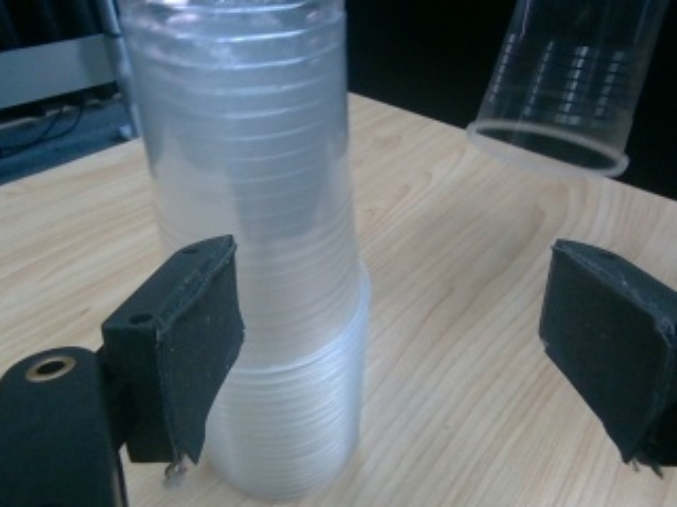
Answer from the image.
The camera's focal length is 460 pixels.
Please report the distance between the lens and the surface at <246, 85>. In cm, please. Maybe 10.1 cm.
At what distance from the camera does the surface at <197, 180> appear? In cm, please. Roughly 11.6 cm from the viewpoint.
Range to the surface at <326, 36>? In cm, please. Depth: 10.5 cm.
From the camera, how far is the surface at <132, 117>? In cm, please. The camera is 167.6 cm from the surface at <132, 117>.
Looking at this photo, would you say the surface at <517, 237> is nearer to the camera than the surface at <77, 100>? yes
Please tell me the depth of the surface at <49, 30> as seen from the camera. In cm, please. Roughly 179.5 cm.
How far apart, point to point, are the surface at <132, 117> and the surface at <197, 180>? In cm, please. Just about 177.9 cm.
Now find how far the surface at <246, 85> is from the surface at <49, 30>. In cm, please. Just about 218.4 cm.
